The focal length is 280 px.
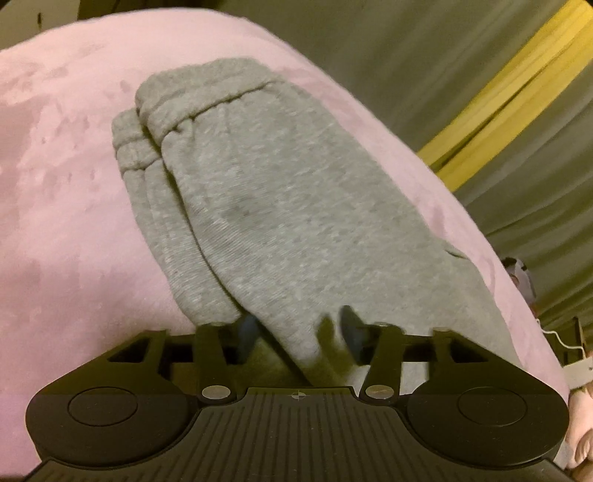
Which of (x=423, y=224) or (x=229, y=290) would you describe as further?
(x=423, y=224)

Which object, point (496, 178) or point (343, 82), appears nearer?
point (496, 178)

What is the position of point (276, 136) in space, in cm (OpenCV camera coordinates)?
(-1.7, -8.0, 19.5)

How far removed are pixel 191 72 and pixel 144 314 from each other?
0.172 m

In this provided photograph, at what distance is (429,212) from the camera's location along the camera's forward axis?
33.1 centimetres

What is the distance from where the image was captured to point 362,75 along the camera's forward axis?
935 mm

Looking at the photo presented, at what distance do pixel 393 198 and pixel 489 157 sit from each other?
93.7 centimetres

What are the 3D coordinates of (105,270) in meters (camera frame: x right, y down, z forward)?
(-0.115, 0.015, 0.132)

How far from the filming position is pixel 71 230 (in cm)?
12.9

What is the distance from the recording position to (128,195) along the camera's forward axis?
0.527ft

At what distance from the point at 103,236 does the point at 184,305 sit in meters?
0.070

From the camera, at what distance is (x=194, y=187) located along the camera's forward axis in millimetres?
147

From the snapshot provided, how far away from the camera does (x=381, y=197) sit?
9.18 inches

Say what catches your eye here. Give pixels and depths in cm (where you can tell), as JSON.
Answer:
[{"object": "white cable", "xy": [560, 341]}, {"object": "yellow wooden strip", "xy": [512, 93], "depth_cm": 66.2}, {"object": "pink bed cover", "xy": [67, 193], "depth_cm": 13.6}]

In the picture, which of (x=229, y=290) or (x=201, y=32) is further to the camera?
(x=201, y=32)

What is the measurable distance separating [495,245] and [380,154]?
42.18 inches

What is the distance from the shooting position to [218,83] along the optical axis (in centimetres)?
17.4

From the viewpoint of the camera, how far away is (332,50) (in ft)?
3.035
